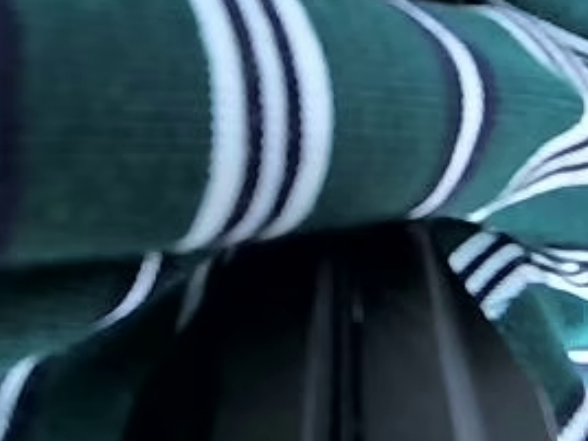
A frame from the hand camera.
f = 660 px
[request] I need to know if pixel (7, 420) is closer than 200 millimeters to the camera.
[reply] yes
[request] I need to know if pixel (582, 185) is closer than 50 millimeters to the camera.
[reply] no
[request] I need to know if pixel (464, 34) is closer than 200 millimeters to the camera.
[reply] yes
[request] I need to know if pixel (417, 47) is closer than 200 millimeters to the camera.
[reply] yes
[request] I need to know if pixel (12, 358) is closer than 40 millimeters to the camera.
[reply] no
